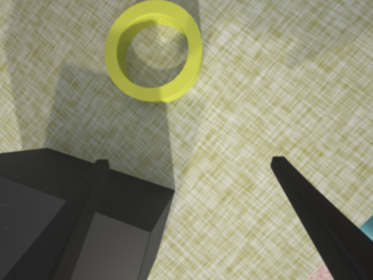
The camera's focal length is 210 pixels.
fingertip advance needed to reach the roll of tape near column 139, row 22: 15cm
the roll of tape in-plane fingertip correction: 5cm to the left; 7cm up
